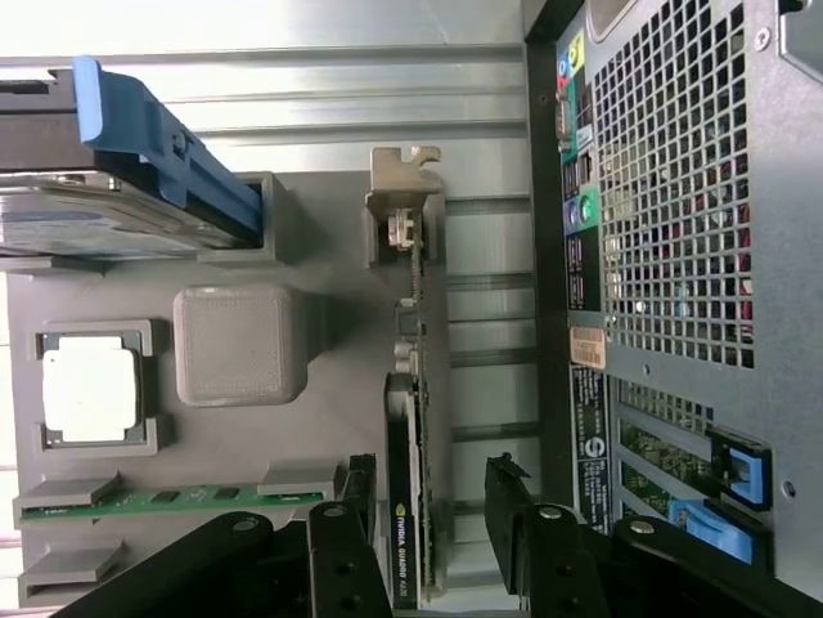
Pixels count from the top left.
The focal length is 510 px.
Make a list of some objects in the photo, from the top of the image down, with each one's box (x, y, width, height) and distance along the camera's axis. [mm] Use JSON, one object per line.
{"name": "hard drive", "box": [0, 58, 262, 202], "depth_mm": 105}
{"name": "green RAM stick", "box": [21, 485, 302, 36], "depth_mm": 241}

